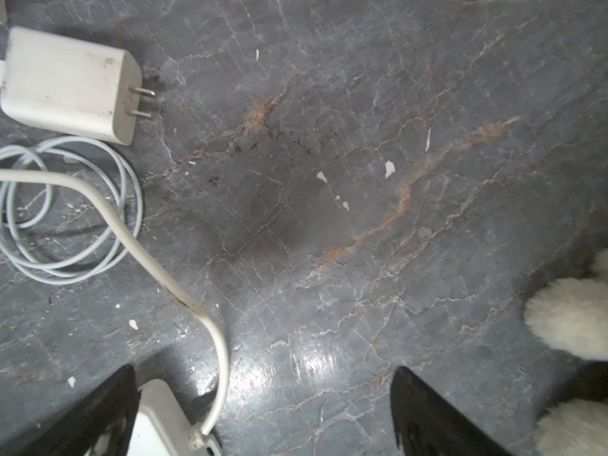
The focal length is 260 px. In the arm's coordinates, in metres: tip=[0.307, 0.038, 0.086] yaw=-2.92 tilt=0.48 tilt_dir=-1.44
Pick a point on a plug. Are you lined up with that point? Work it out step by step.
Plug: pixel (68, 83)
Going straight down, the gripper lands at: (258, 311)
Offset right in the picture ≈ -0.100 m
Offset up in the picture ≈ 0.125 m
Picture right, in the arm's axes = (cos(yaw), sin(yaw)) = (cos(-2.92), sin(-2.92)) = (-0.976, -0.220)
Picture up, in the arm's axes = (-sin(yaw), cos(yaw)) = (0.220, -0.976)
Move = offset right × picture right + offset up × picture up = -0.100 × (-0.976, -0.220) + 0.125 × (0.220, -0.976) = (0.125, -0.100) m
Goal = tip + move = (0.307, 0.038) + (0.125, -0.100) = (0.432, -0.062) m
Length of the move = √(0.125² + (-0.100)²) = 0.160 m
Lined up (within 0.02 m)? 0.160 ≥ 0.02, so no
